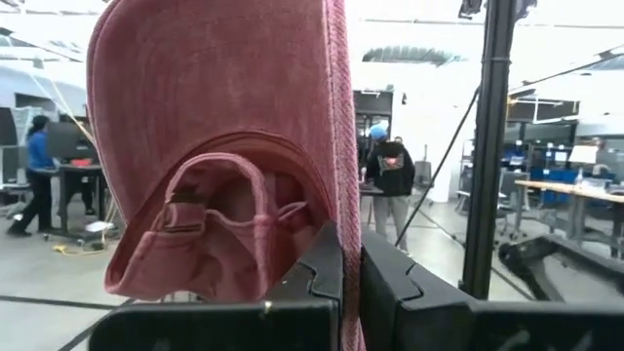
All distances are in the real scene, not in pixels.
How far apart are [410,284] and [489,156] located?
0.535m

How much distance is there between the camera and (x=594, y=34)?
4.048 metres

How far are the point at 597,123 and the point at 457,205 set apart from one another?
2333 mm

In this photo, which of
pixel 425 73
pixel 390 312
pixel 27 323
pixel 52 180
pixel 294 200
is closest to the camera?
pixel 390 312

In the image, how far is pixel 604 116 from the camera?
4.507 m

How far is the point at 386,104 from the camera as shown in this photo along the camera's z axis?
5216mm

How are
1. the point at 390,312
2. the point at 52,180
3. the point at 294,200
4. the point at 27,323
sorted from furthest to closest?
the point at 52,180, the point at 27,323, the point at 294,200, the point at 390,312

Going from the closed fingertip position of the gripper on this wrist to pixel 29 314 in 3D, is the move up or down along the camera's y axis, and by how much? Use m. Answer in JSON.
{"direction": "down", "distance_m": 1.051}

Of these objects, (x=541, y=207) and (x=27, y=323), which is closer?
(x=27, y=323)

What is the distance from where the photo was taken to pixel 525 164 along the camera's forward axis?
5.276 meters

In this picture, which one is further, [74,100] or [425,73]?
[425,73]

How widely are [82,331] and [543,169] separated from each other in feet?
20.486

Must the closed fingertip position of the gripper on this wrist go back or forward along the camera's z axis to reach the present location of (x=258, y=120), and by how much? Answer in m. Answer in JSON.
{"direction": "forward", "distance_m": 0.067}

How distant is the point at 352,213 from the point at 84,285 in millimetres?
3772

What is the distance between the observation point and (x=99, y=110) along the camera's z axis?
165 millimetres

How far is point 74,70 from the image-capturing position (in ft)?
14.013

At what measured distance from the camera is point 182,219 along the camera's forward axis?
0.151 metres

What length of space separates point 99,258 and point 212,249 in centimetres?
435.8

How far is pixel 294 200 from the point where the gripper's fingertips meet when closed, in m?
0.052

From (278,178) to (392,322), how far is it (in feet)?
0.356

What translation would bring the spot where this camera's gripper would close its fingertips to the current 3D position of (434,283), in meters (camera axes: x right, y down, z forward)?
(0.015, 0.002, -0.045)

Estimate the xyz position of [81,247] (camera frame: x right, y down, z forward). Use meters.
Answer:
(-2.954, 0.867, 3.952)

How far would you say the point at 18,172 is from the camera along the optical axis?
388.8cm

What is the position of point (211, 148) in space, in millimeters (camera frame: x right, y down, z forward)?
(-60, -17, 181)

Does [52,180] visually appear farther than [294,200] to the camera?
Yes

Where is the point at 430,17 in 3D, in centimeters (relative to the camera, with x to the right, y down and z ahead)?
(151.4, -211.4, 409.4)

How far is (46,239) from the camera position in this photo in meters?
4.135
